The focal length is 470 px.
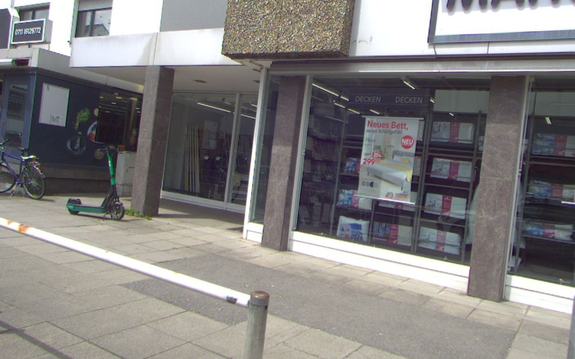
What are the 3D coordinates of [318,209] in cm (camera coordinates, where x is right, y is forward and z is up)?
(62, 931, -57)

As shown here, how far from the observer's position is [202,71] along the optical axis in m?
9.17

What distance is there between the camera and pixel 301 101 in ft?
24.5

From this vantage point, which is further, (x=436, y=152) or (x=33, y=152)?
(x=33, y=152)

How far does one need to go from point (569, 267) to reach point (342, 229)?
3.35 m

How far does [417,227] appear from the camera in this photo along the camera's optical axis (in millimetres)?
7255

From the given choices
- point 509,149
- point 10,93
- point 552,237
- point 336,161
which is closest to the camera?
point 509,149

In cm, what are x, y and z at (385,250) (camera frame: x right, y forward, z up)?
(142, 678, -99)

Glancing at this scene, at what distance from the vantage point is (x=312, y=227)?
348 inches

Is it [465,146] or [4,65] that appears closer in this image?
[465,146]

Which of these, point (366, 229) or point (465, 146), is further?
point (366, 229)

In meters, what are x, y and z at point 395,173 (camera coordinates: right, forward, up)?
(1.58, 6.83, 0.09)

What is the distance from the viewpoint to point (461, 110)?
7089 millimetres

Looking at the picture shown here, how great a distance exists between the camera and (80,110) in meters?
11.5

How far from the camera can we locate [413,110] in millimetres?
7474

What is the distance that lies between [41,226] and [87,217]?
4.27 ft

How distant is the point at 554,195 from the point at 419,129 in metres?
2.02

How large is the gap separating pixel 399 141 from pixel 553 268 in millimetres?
2766

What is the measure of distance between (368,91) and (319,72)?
8.94ft

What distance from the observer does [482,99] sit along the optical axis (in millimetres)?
6949

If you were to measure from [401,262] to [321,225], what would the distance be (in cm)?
271

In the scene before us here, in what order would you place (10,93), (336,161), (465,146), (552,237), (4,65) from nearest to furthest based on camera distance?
1. (552,237)
2. (465,146)
3. (336,161)
4. (4,65)
5. (10,93)

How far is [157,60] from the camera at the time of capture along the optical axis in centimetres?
921
